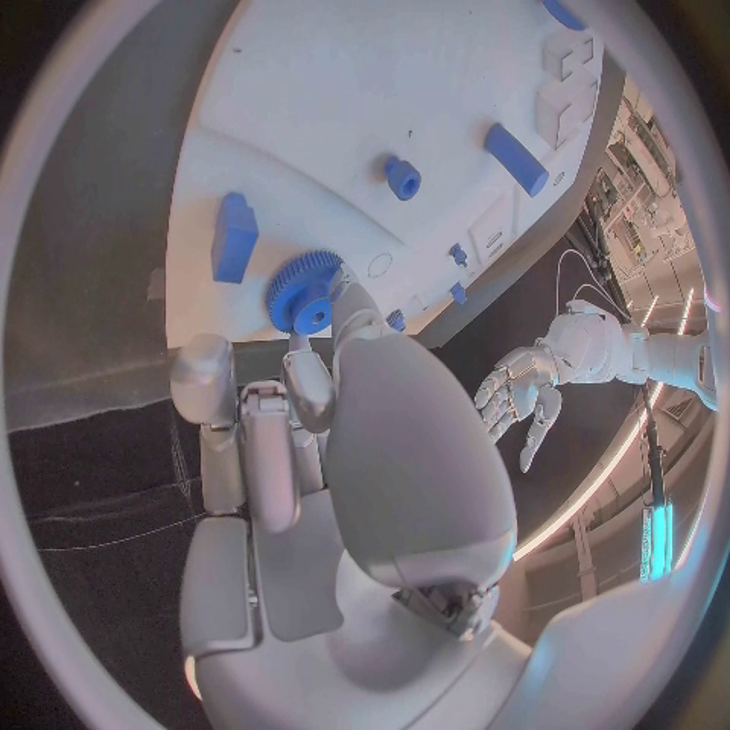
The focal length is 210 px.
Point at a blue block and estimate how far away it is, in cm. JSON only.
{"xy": [236, 234], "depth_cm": 5.7}
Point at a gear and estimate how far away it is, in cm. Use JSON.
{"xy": [303, 294], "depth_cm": 11.8}
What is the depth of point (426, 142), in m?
0.073
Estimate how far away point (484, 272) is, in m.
0.317
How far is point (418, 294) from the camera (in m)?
0.248
